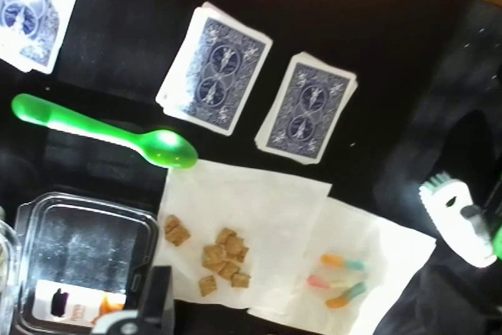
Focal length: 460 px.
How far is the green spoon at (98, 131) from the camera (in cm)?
38.8
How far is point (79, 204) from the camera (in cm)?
43.4
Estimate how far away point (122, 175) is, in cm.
42.8
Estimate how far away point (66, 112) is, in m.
0.39
